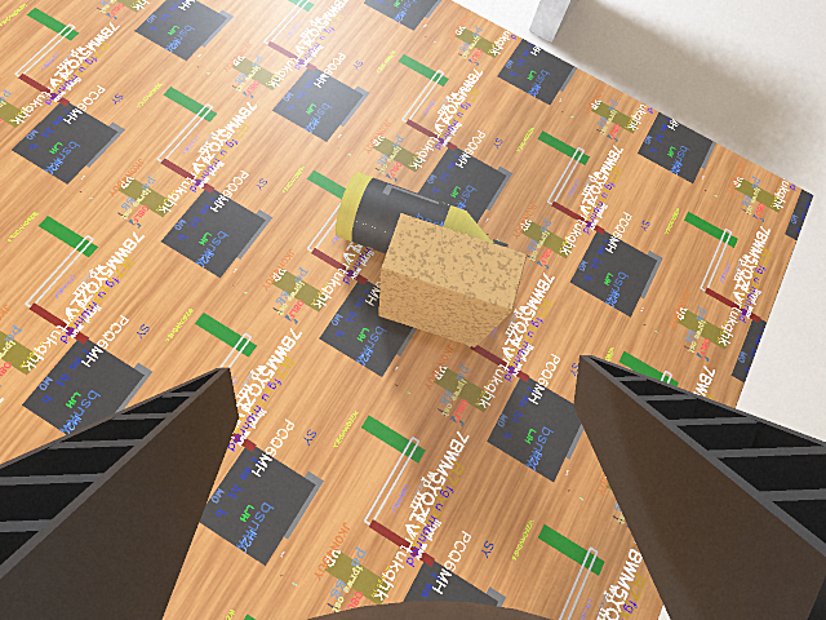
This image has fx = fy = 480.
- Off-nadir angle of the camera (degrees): 17°
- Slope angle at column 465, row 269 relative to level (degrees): 0°
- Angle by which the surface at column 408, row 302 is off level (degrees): 90°
